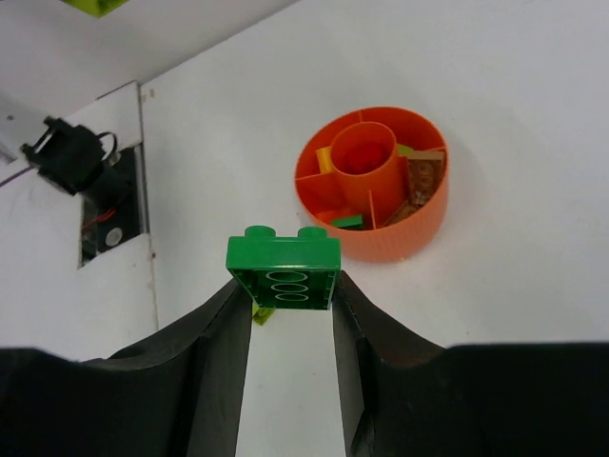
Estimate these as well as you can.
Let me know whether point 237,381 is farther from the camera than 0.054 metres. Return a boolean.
true
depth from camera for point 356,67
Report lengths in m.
0.57
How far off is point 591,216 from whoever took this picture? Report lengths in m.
0.36
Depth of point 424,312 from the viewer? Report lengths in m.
0.37
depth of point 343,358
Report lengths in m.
0.11
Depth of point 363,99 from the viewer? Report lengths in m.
0.54
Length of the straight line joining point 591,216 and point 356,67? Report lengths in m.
0.37
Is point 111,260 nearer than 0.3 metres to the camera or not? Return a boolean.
false
